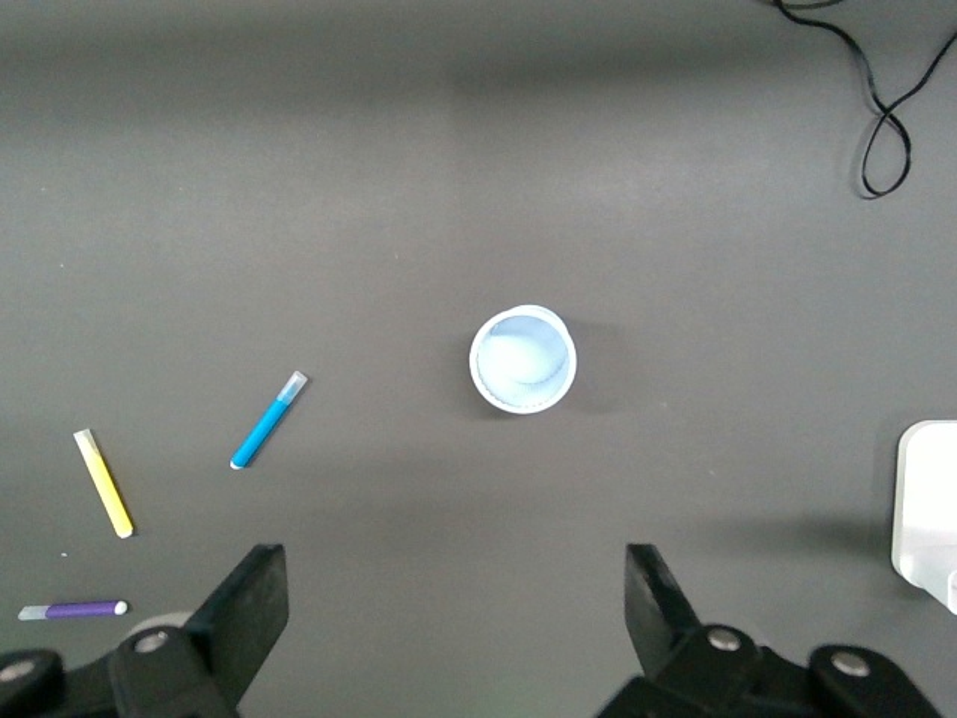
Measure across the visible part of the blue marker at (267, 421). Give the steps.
Real size ≈ 13.4 cm
Endpoints: (233, 469), (302, 374)
Apparent size = √((302 - 233)² + (469 - 374)²) = 117 px
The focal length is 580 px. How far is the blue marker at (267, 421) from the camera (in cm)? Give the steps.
Distance from the camera = focal length × real size / apparent size = 580 × 13.4 / 117 = 66.4 cm
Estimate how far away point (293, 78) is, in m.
0.574
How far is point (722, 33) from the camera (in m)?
0.526
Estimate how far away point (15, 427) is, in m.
0.672
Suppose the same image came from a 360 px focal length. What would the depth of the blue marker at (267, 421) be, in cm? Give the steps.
Distance from the camera = focal length × real size / apparent size = 360 × 13.4 / 117 = 41.2 cm
